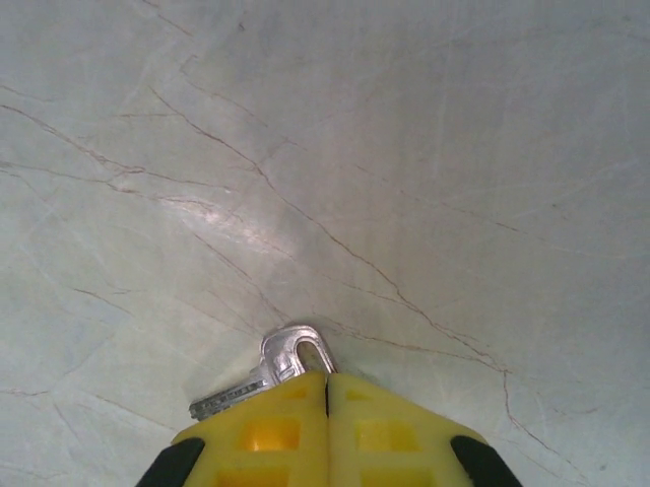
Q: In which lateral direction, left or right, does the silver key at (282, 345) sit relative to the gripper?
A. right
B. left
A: B. left
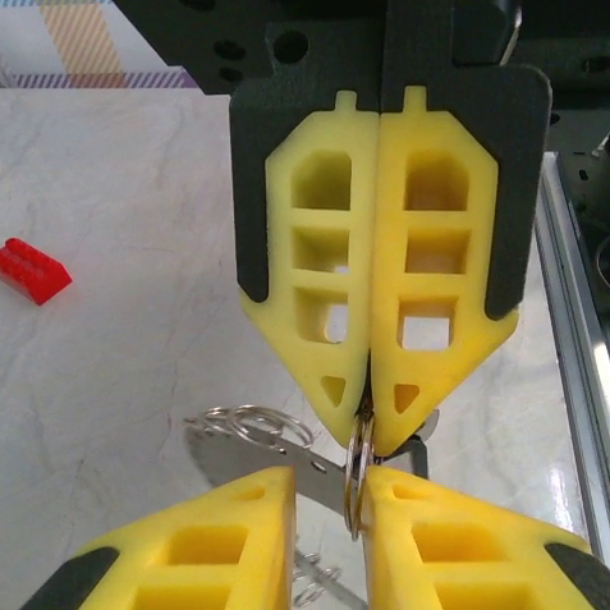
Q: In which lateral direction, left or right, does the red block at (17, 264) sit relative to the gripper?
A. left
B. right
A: A. left
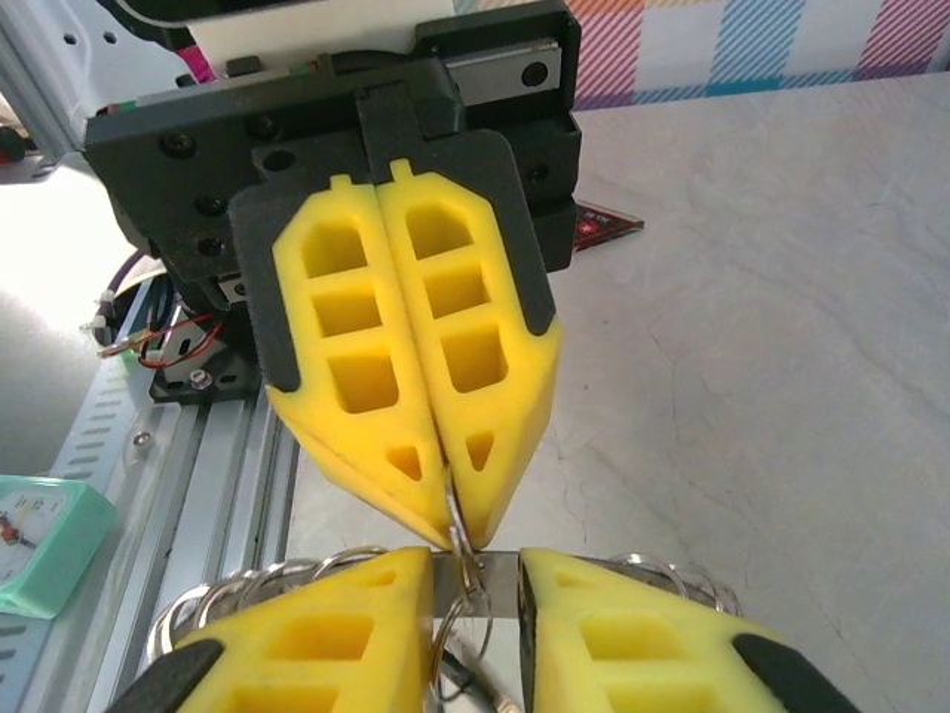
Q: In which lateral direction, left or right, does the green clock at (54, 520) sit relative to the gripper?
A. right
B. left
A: B. left
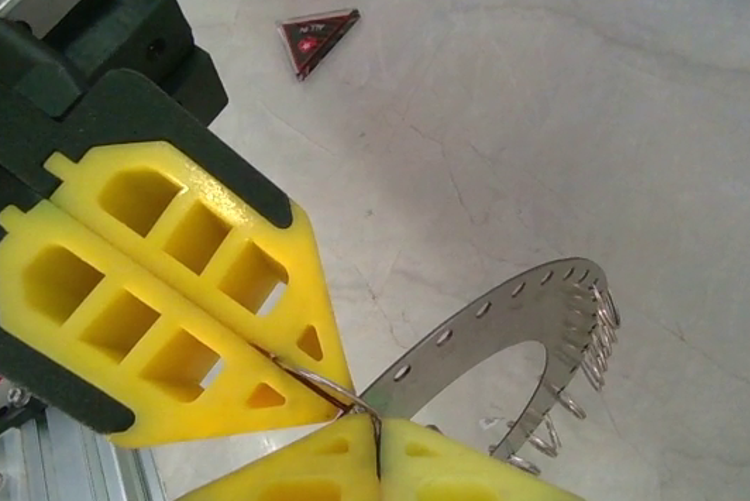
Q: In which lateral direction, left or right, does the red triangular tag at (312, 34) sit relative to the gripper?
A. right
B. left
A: B. left
